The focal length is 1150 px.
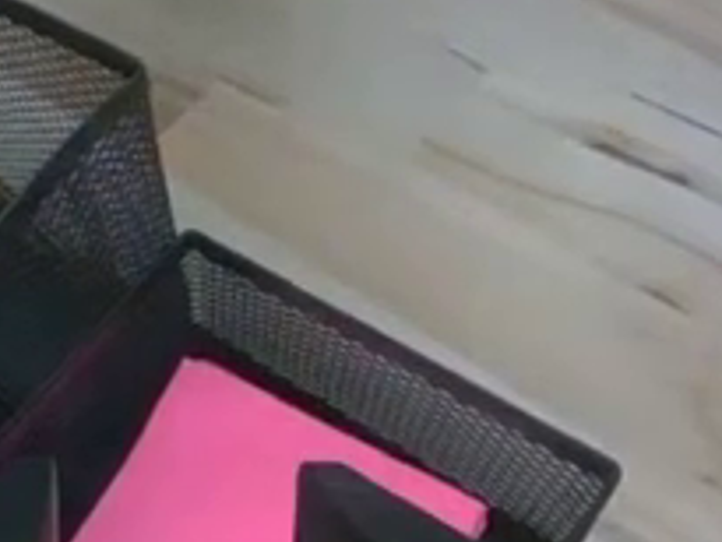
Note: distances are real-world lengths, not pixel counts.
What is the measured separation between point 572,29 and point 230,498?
0.613 ft

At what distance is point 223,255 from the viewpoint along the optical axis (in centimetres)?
25.6

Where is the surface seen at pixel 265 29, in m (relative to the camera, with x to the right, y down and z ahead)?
(-0.031, -0.076, 0.367)

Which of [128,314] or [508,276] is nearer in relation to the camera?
[128,314]

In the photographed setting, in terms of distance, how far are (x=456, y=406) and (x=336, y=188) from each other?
10.7 cm

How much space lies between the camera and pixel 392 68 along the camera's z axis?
0.358 m

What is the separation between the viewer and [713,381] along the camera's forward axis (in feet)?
0.989

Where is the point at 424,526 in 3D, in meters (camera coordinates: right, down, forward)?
(0.005, 0.020, 0.094)

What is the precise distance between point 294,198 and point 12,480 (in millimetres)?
237

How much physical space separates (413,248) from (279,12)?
0.327 feet

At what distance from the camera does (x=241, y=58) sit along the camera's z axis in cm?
36.0

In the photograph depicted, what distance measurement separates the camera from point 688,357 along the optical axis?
30.5 centimetres

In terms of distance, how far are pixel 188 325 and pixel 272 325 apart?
0.026 m

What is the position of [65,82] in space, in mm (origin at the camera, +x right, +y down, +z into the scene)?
(-59, -38, 227)

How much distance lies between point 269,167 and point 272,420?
0.095 metres

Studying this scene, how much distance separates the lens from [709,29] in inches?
14.53

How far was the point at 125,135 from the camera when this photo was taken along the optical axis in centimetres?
21.8

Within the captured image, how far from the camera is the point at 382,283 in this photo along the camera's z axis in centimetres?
31.3

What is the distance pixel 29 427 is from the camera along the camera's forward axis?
0.756 ft

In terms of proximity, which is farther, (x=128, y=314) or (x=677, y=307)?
(x=677, y=307)
